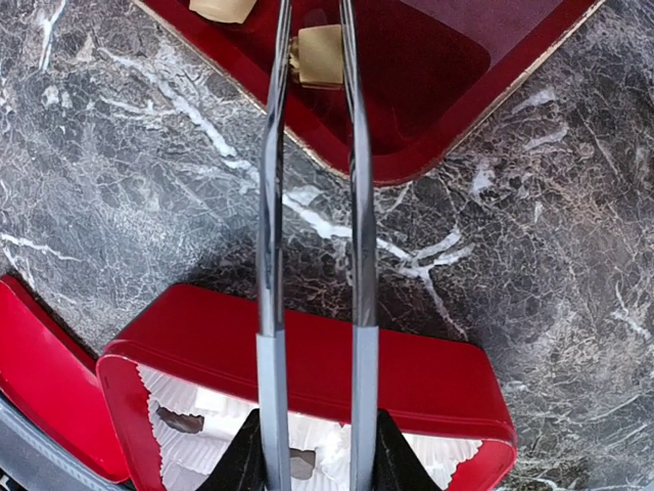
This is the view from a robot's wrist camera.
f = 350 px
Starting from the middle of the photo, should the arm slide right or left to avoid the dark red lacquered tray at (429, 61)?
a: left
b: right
a
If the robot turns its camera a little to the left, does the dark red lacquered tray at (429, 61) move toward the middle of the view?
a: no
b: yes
a
